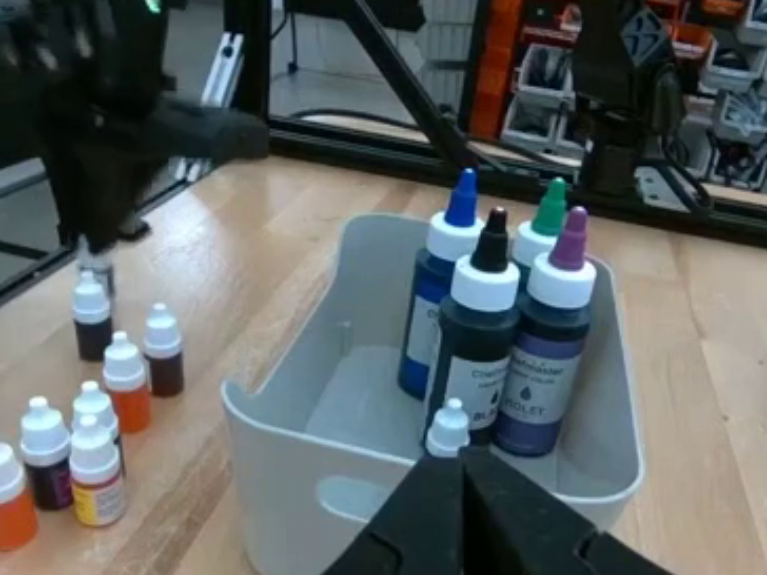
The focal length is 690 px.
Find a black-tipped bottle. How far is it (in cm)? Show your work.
Location: (479, 316)
Edges: (461, 399), (501, 210)
Apparent size = sqrt((501 - 461)^2 + (399 - 210)^2) = 193 px
True size: about 8.2 cm
Depth = focal length * true size / apparent size = 690 * 8.2 / 193 = 29.3 cm
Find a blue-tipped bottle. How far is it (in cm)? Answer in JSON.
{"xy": [456, 224], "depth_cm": 31.6}
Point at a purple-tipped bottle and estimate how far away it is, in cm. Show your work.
Location: (553, 302)
Edges: (519, 326), (584, 337)
Apparent size = sqrt((584 - 519)^2 + (337 - 326)^2) = 66 px
True size: about 2.8 cm
Depth = focal length * true size / apparent size = 690 * 2.8 / 66 = 29.3 cm
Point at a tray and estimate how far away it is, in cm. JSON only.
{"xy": [342, 458], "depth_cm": 20.3}
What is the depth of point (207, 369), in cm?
36.8
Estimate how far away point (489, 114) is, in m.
2.387
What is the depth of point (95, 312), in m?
0.349
